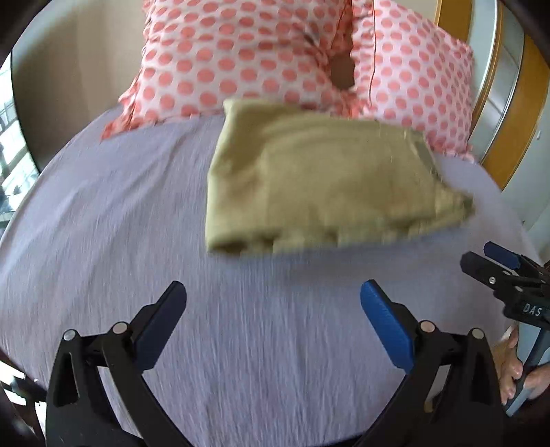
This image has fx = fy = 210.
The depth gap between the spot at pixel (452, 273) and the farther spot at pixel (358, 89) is 8.7 inches.
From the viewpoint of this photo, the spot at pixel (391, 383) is 4.0 inches away.
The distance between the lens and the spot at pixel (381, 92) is 13.5 inches.
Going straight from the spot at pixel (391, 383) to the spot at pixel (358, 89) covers 20.5 inches.
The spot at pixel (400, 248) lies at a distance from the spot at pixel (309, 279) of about 4.0 inches.
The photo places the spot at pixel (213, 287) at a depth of 5.5 inches.
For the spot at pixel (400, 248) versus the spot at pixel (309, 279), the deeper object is the spot at pixel (400, 248).
